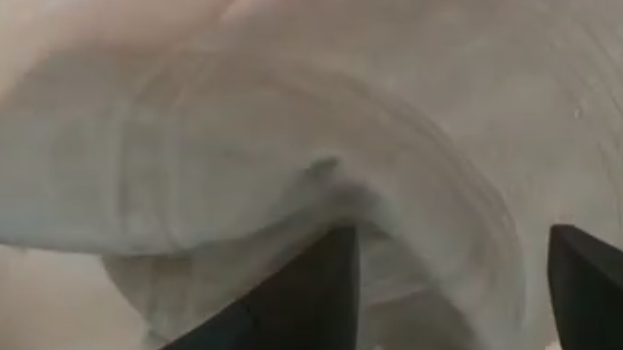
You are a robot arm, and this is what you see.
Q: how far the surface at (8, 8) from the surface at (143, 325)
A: 11.6 centimetres
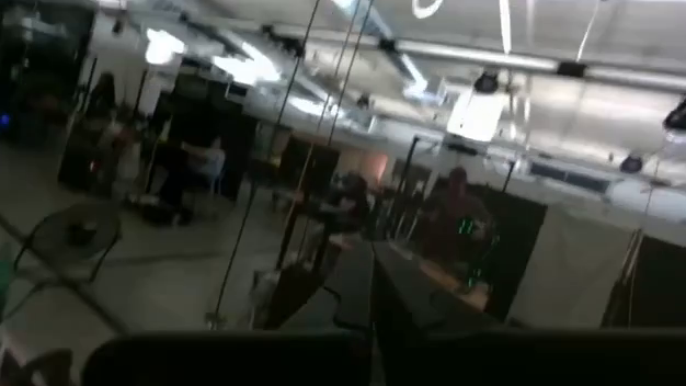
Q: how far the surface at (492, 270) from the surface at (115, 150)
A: 430.7 centimetres
